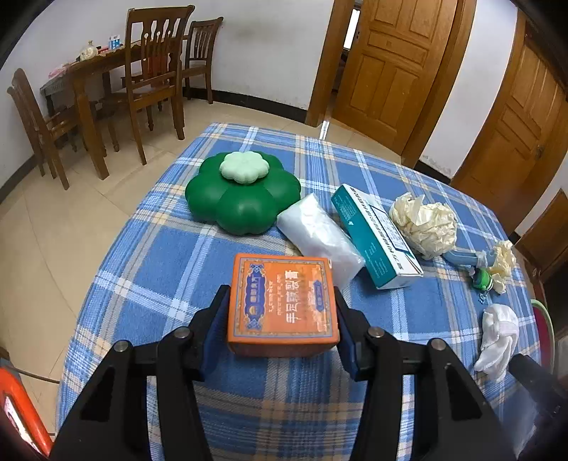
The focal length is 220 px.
Is the point at (x=413, y=251) located more distant from the camera compared to the point at (x=137, y=324)?
Answer: yes
How far is the point at (x=116, y=116) beyond the point at (x=150, y=192) as seen from the camera? A rough figure will do. Say it as you would aloud.
Answer: one hundred thirty-six centimetres
Estimate how far from the lens the point at (x=298, y=392) is. A rough figure will do. Say it as you would aloud.
Answer: ten centimetres
How far off is the point at (x=224, y=377) from whoever took this picture? A rough figure will do. Say it as you would aloud.
Answer: ten centimetres
Depth to the point at (x=353, y=123), please. A rough figure will do. Say it as you would aloud.
Answer: one hundred seventy-seven centimetres
Distance from the point at (x=298, y=392) to the point at (x=353, y=123)? A rough figure will do. Say it as you would aloud.
Answer: two hundred eleven centimetres
